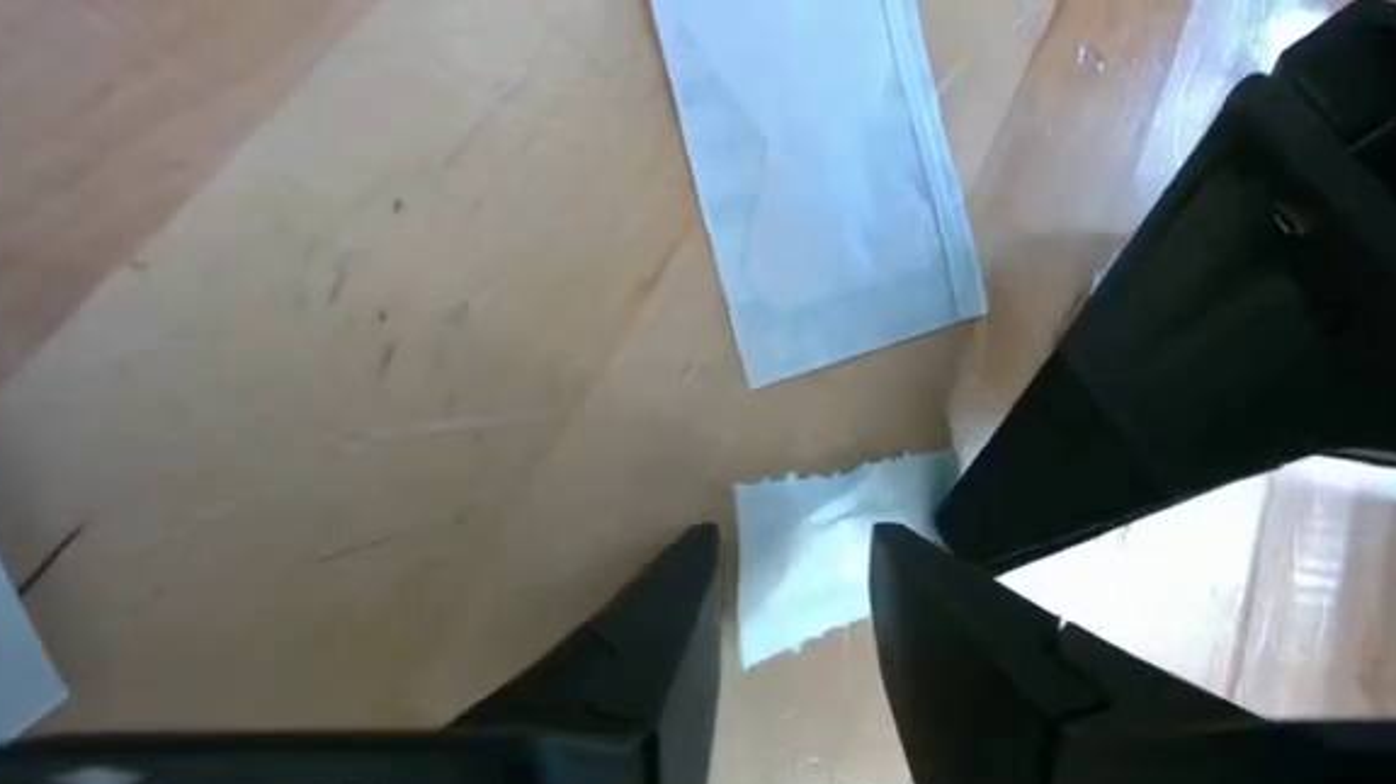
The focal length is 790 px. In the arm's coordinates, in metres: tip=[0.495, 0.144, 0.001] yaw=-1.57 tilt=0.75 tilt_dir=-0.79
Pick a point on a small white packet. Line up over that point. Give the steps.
Small white packet: at (819, 547)
Going straight down, the gripper lands at: (774, 567)
Gap right in the image ≈ 0.009 m
Gap up in the image ≈ 0.003 m
Image right, in the arm's axes = (cos(yaw), sin(yaw)) = (cos(-1.57), sin(-1.57)) = (0.001, -1.000)
Image up, in the arm's axes = (-sin(yaw), cos(yaw)) = (1.000, 0.001)
Move = gap right × image right + gap up × image up = 0.009 × (0.001, -1.000) + 0.003 × (1.000, 0.001) = (0.003, -0.009) m
New position = tip + move = (0.495, 0.144) + (0.003, -0.009) = (0.498, 0.135) m
Distance to move = √(0.003² + (-0.009)²) = 0.009 m
Lined up to begin with (within 0.02 m)? 0.009 < 0.02, so yes
